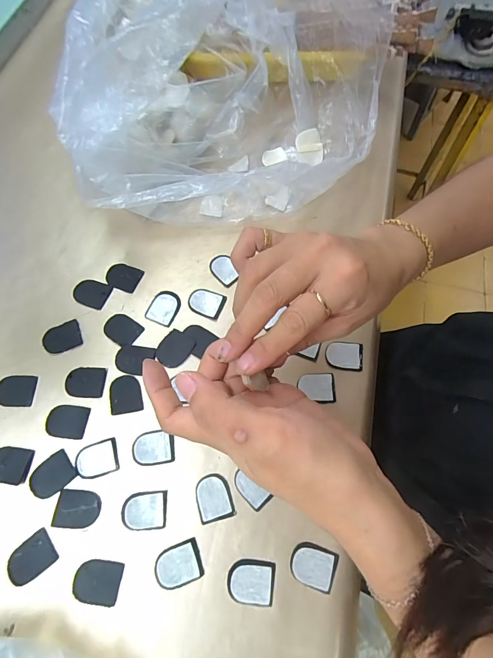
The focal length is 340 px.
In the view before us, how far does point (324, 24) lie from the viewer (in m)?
0.400

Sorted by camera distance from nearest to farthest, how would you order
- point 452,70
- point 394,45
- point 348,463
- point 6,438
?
point 348,463 → point 6,438 → point 394,45 → point 452,70

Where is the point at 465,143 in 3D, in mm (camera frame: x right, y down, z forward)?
(550, -463, 856)

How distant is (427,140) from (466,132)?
0.753 metres

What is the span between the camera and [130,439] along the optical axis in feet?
0.950

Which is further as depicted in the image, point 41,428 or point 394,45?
point 394,45

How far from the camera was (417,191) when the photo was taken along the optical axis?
1.271 m

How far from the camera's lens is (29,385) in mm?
305

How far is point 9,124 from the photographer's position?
421 millimetres

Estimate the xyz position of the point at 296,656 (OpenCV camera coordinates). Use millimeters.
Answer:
(36, 232, 242)

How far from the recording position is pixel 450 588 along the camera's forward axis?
6.42 inches

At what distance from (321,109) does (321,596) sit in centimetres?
47.4

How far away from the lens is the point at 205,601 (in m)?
0.252

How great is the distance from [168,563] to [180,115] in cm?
41.1

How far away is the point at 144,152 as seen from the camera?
13.22 inches

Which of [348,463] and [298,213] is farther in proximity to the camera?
[298,213]

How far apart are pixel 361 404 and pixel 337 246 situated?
0.166 metres

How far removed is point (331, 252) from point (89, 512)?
0.266m

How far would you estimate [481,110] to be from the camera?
770mm

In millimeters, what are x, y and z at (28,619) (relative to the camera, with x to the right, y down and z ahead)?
(-158, 210, 248)

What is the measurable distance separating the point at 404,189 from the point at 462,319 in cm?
100.9

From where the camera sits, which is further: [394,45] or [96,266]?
[394,45]

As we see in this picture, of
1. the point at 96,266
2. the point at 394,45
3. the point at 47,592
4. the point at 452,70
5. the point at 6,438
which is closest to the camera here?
the point at 47,592
